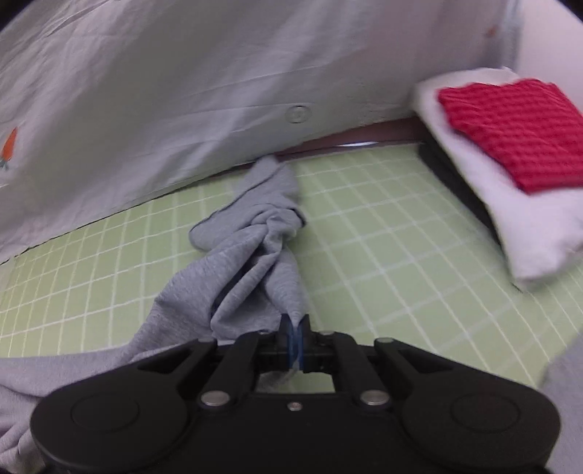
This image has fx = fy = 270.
Measured in 3D, the distance from the folded white towel at x=510, y=226 to the pale sheet at x=163, y=109 is 43 cm.
In the depth comparison of the pale sheet at x=163, y=109 and the folded white towel at x=510, y=226, the closer one is the folded white towel.
Between the green gridded mat at x=383, y=237 and pixel x=500, y=352, the one that comes first in depth is pixel x=500, y=352.
From the look of it, pixel x=390, y=177 is 36 cm from the camera.
Pixel x=179, y=59 lies at roughly 24 cm from the camera.
The estimated distance from pixel x=352, y=83 to the green gridded mat at x=383, y=237 is 22 cm.
Measured from the camera, pixel x=352, y=83 is 32 cm away.
The estimated depth of pixel x=349, y=31 from the camera is 25 cm.
